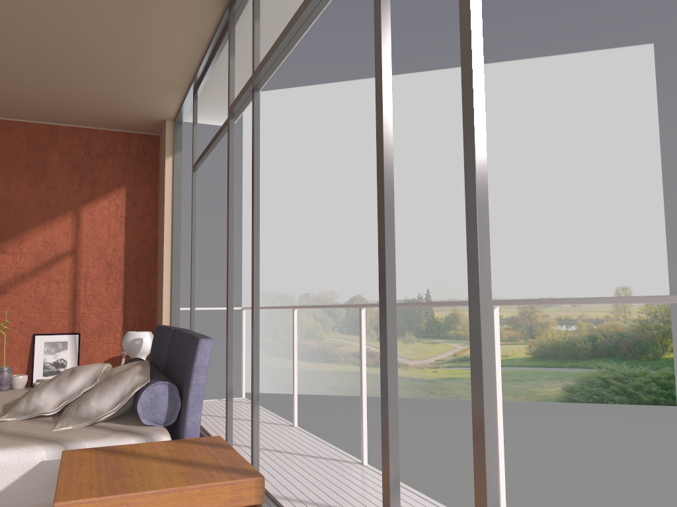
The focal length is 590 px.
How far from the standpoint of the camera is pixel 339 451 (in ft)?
13.2

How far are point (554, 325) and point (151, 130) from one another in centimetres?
1773

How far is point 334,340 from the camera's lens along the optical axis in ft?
76.2

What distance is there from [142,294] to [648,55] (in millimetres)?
20813

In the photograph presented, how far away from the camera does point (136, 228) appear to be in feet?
22.3

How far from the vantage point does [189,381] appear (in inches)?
97.0

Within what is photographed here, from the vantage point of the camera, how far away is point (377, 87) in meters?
1.91

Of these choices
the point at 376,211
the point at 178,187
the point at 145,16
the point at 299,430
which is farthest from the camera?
the point at 376,211

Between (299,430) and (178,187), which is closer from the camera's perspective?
(299,430)

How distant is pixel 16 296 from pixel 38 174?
1.34m

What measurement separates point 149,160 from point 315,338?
56.4ft

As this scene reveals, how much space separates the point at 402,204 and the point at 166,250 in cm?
1726

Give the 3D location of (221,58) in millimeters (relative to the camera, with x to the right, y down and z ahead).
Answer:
(-979, -1639, 4919)

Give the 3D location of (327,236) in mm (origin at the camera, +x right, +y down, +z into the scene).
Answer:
(-441, -681, 23689)

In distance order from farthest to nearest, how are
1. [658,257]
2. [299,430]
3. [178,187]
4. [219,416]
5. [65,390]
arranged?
[658,257] > [178,187] > [219,416] > [299,430] > [65,390]

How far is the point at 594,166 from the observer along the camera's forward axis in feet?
69.2

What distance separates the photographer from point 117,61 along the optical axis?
494 centimetres

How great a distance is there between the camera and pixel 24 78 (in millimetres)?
5282

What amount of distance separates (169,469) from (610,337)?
2126cm

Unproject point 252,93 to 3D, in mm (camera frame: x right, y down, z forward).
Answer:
(-518, -969, 3545)

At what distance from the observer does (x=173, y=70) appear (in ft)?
16.9

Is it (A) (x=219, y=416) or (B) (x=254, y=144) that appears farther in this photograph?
(A) (x=219, y=416)

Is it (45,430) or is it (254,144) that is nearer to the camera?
(45,430)
